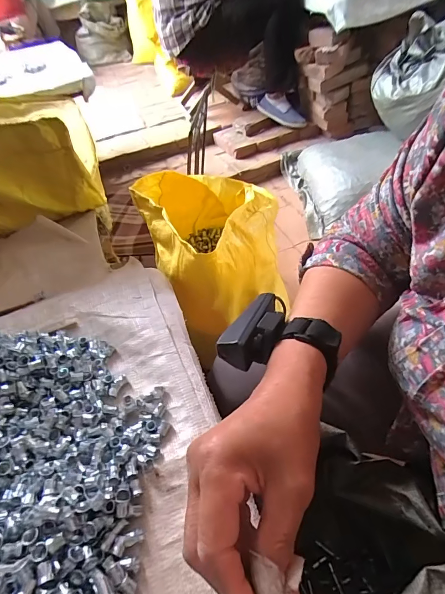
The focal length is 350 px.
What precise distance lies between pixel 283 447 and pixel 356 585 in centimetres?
47.1

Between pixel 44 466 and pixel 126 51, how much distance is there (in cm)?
248.5

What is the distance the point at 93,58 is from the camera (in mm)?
2035

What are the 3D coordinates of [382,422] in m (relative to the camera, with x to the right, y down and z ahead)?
(0.176, 0.137, 0.380)

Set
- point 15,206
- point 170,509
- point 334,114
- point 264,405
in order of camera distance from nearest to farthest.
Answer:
1. point 264,405
2. point 170,509
3. point 15,206
4. point 334,114

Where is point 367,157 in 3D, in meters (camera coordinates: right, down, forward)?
(0.544, -0.523, 1.305)

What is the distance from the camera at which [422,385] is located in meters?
0.271

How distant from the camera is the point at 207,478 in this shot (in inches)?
7.16

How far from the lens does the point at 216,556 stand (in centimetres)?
16.9

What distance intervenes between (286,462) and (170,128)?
187.4 cm

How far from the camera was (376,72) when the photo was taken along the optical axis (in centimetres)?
123.4

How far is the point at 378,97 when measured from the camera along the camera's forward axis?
48.09 inches

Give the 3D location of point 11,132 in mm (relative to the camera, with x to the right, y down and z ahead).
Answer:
(-261, -204, 431)

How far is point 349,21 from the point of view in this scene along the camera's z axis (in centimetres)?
120.7

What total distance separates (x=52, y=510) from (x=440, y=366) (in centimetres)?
31.2

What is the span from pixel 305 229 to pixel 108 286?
97.0 centimetres

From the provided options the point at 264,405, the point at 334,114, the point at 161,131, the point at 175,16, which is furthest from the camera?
the point at 161,131

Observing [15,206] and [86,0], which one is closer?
[15,206]

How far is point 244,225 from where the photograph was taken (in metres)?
0.490

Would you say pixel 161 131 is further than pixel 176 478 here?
Yes

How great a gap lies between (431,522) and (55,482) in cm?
36.4

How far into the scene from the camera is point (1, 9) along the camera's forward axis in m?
1.306

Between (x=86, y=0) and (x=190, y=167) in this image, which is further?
(x=86, y=0)
